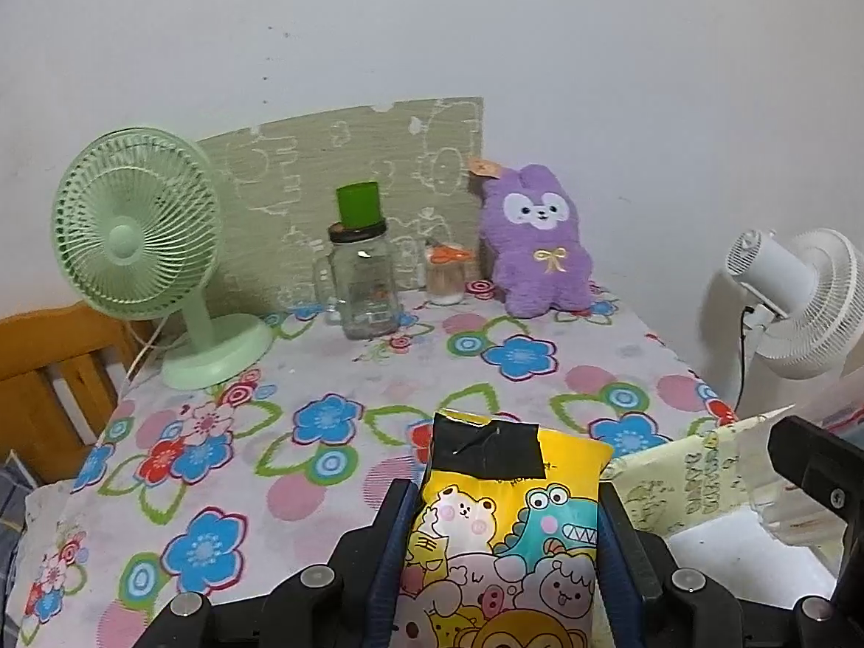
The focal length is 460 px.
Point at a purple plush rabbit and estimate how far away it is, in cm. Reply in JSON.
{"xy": [538, 246], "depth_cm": 56.9}
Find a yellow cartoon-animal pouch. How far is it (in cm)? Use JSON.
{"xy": [505, 560], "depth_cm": 9.8}
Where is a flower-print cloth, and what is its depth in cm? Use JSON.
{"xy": [317, 449], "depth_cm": 39.1}
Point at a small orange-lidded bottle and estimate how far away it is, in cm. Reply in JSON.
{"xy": [446, 276], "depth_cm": 60.5}
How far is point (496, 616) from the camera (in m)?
0.090
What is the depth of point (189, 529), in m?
0.305
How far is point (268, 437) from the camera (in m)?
0.404
